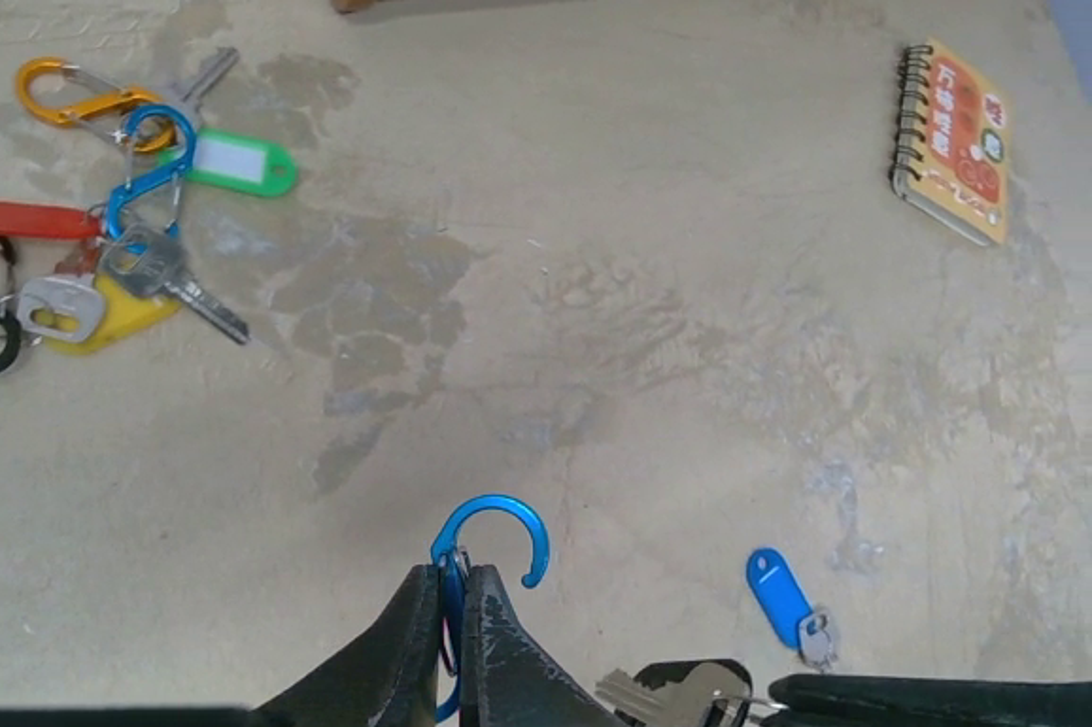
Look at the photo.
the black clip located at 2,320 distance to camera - 22.6 centimetres
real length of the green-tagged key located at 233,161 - 3.6 centimetres
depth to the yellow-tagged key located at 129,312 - 24.6 centimetres
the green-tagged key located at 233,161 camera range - 26.6 centimetres
